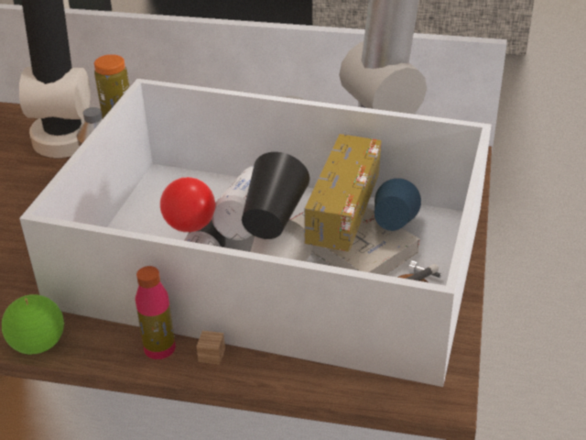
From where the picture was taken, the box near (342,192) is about 1.3 meters away.
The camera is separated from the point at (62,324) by 1.3 meters.
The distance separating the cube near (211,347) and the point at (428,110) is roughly 0.8 meters.
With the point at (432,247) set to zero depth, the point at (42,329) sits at -0.2 meters.
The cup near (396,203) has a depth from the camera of 1.4 meters.
